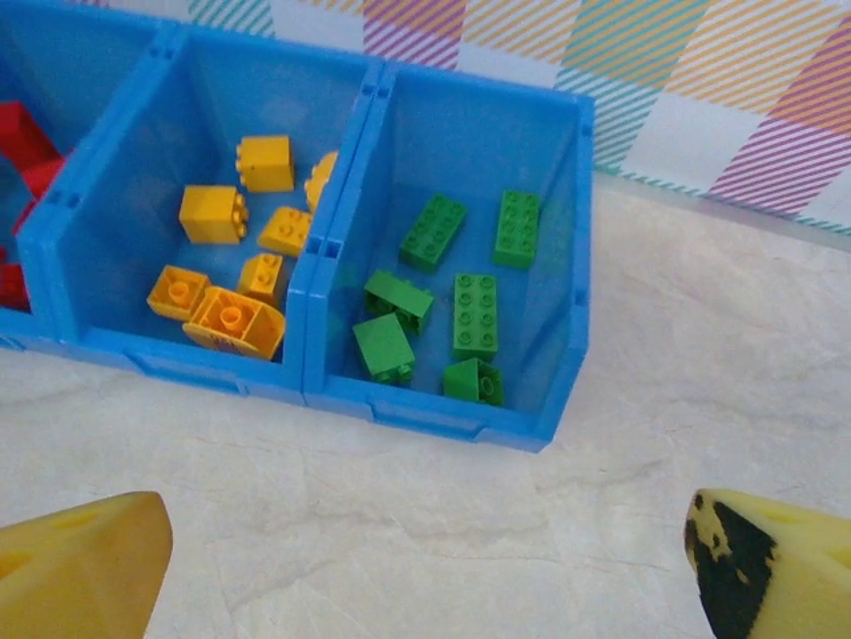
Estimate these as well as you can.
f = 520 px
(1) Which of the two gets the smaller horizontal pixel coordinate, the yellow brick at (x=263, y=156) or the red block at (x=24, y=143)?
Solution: the red block
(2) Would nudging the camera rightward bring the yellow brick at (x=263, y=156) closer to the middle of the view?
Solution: no
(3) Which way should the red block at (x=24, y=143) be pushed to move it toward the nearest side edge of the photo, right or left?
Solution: left
